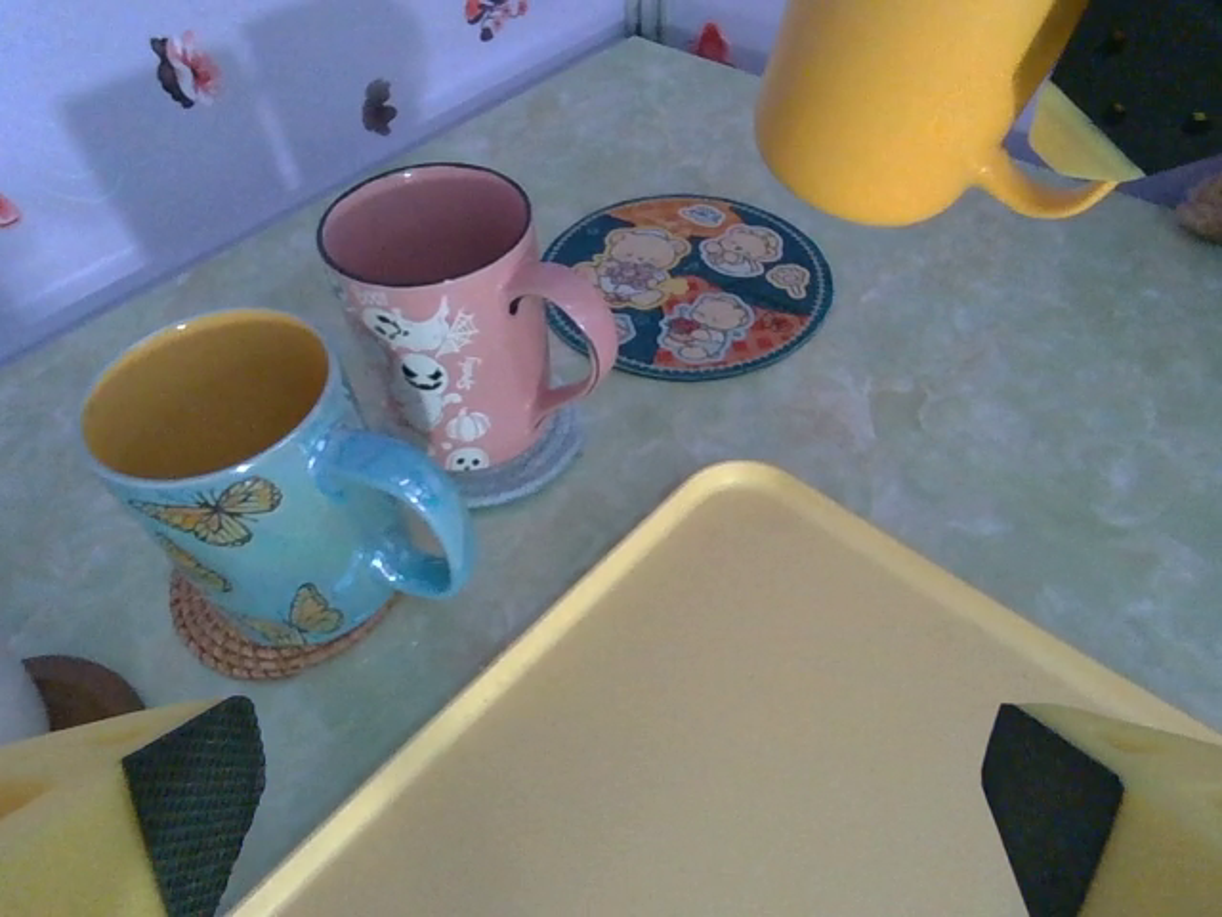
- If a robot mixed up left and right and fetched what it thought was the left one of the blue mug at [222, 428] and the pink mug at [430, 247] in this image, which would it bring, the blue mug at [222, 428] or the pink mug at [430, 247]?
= the pink mug
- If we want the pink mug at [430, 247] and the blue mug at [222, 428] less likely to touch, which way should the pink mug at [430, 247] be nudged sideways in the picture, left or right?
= right
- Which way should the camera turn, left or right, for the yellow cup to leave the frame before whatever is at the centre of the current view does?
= left
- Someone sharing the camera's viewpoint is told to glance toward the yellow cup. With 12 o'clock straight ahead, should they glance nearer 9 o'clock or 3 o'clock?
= 3 o'clock
